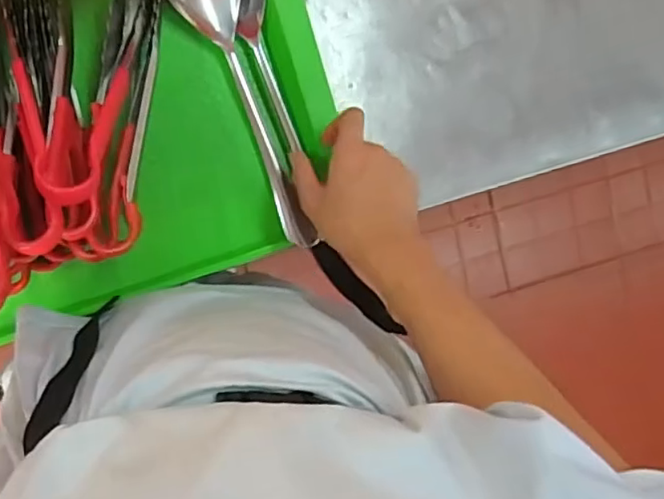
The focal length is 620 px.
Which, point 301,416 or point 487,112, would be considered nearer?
point 301,416

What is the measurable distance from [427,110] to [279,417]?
39.9 centimetres

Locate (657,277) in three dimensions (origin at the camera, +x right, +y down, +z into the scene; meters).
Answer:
(0.751, 0.065, 1.636)

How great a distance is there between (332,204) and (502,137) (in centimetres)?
24.4

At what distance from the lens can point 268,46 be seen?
538 mm

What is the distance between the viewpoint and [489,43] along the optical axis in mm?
624

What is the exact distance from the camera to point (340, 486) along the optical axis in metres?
0.284

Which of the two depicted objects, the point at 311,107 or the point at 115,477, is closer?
the point at 115,477

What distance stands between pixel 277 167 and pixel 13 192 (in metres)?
0.235

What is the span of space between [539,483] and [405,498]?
0.058 meters

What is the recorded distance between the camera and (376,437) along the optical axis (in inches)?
12.36

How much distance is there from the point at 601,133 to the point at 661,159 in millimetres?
1044

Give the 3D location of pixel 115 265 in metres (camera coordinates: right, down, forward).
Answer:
(-0.196, 0.015, 0.532)

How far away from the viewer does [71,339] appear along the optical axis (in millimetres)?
455

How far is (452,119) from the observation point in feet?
2.072

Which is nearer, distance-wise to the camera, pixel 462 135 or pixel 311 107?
pixel 311 107

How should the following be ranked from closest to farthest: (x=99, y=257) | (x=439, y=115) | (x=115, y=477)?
1. (x=115, y=477)
2. (x=99, y=257)
3. (x=439, y=115)

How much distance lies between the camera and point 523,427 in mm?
308

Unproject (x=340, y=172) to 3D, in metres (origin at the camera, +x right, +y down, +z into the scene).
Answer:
(0.004, -0.060, 0.489)

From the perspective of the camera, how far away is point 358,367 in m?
0.407

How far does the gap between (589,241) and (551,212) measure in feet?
0.407

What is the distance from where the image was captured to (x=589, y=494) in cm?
28.7

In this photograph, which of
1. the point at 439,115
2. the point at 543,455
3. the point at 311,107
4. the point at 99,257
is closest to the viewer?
the point at 543,455
